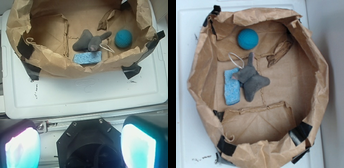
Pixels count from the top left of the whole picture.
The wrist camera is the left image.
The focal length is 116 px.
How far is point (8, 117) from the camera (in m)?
0.292
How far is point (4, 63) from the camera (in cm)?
29.2
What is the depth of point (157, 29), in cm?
28.7
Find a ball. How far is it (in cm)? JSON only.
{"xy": [124, 38], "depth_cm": 25.8}
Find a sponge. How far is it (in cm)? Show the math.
Pixel: (87, 57)
Edge pixels: (72, 59), (101, 57)
Size in pixels = sqrt((101 - 72)^2 + (59 - 57)^2) = 29 px
True size ≈ 6.7 cm
Distance from the camera = focal length * true size / size in pixels = 116 * 6.7 / 29 = 26.8 cm
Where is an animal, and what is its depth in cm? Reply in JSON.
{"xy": [90, 40], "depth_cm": 26.0}
